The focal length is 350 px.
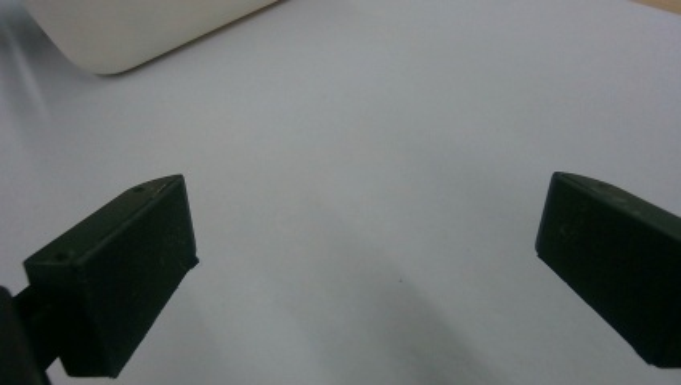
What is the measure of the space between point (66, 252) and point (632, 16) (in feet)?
1.209

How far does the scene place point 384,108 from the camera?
225 mm

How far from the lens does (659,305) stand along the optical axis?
6.3 cm

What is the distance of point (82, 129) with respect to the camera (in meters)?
0.240

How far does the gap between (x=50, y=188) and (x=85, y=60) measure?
106 mm

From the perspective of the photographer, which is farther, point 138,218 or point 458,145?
point 458,145

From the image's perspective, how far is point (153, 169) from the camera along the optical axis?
21.0cm

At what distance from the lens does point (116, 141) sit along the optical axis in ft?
0.749

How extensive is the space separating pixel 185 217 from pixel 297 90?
0.176 meters

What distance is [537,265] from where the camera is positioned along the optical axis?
15.3 cm

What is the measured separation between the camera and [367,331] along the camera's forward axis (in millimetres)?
143

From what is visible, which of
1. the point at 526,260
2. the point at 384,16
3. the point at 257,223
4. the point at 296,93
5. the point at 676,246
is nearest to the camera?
the point at 676,246

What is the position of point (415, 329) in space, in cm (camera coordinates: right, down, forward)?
(3.1, 5.6, 14.2)

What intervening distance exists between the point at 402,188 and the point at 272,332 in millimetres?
95

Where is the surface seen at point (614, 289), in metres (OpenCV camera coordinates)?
(0.056, 0.020, 0.071)

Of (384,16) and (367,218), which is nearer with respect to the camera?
(367,218)

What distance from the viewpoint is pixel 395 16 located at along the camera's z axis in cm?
29.5

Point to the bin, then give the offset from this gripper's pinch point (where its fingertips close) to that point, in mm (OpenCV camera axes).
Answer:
[137,31], offset (-158, -125, 143)
